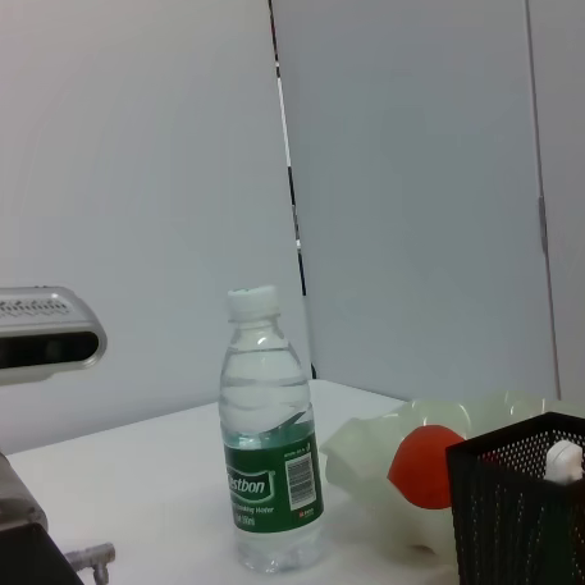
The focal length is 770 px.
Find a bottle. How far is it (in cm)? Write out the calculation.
Position in the image: (266, 415)
Edge pixels: (223, 435), (312, 424)
Span in pixels = sqrt((312 - 223)^2 + (435 - 424)^2) = 90 px
Actual span ≈ 5.7 cm
Depth = focal length * actual span / span in pixels = 770 * 5.7 / 90 = 48.8 cm
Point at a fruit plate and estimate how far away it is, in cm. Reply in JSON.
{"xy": [361, 451], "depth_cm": 57.6}
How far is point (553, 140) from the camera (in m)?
0.637
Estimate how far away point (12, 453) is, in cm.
86.0
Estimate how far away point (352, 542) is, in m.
0.527
